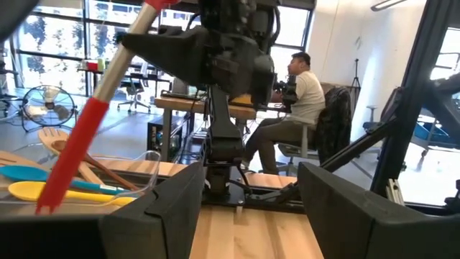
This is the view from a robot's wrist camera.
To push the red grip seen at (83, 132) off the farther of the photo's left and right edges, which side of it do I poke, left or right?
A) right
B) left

B)

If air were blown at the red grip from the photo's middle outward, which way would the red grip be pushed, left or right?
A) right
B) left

B)

